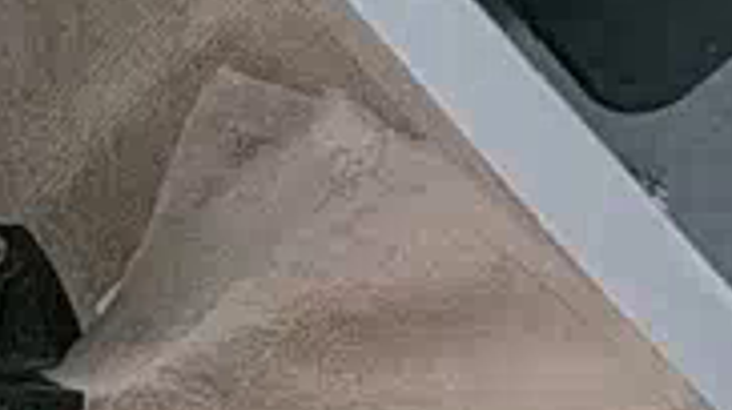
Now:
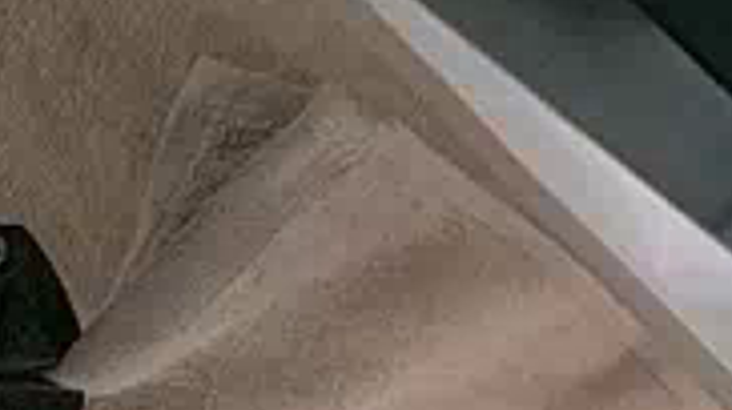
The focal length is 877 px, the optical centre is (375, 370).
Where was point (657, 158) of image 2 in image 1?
hidden
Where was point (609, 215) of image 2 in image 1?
out of view
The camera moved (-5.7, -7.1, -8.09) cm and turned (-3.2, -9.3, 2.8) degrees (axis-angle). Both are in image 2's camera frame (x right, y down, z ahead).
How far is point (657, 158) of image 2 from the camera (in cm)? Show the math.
In image 1: hidden, so can't triangulate
Estimated depth ≈ 115.9 cm
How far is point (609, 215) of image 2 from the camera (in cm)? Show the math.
In image 1: out of view, so can't triangulate
Estimated depth ≈ 31.4 cm
